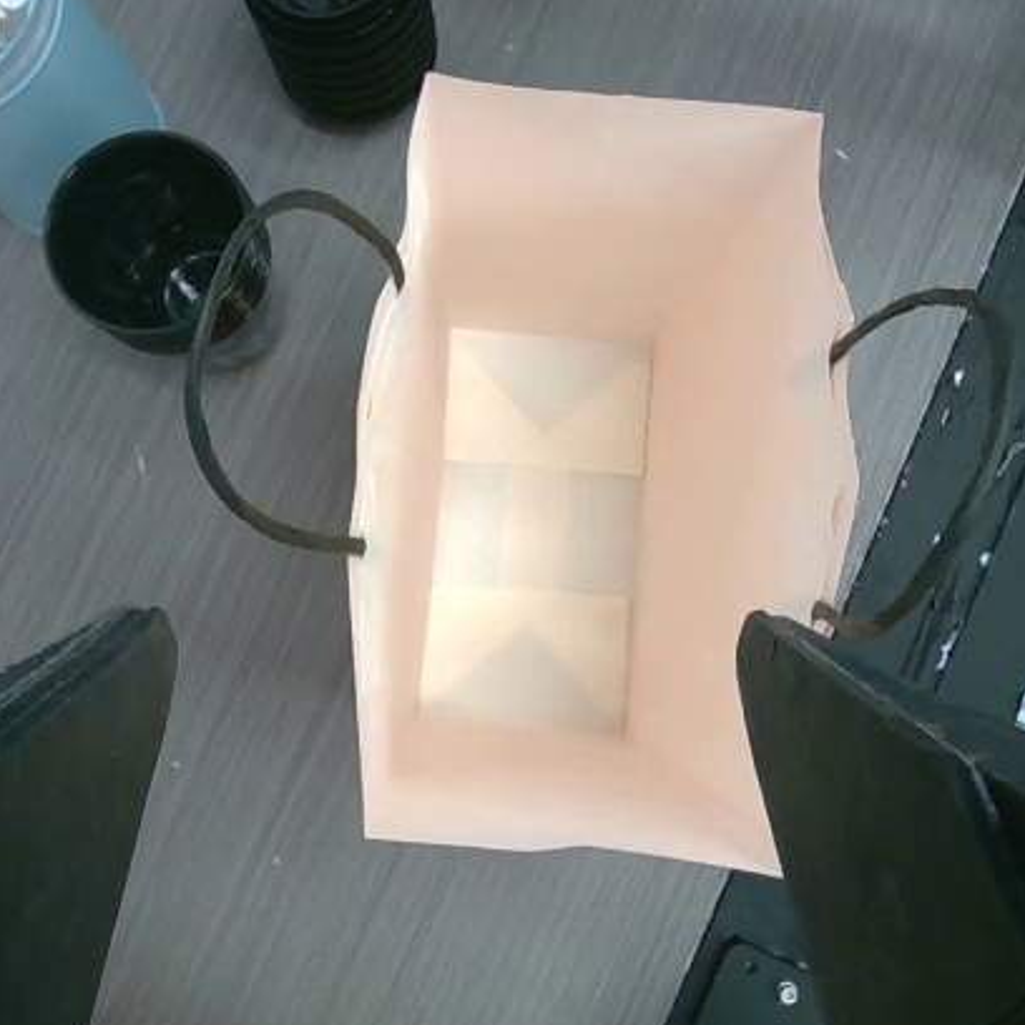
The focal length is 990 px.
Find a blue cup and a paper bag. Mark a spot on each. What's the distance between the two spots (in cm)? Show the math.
Blue cup: at (61, 91), depth ≈ 43.5 cm
Paper bag: at (609, 468), depth ≈ 52.9 cm
Gap across the image ≈ 30.4 cm
Depth gap = 52.9 - 43.5 = 9.4 cm
Distance = √(gap across the image² + depth gap²) = √(30.4² + 9.4²) = 31.8 cm
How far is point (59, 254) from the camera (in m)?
0.42
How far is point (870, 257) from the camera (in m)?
0.54
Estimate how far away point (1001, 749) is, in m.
0.09
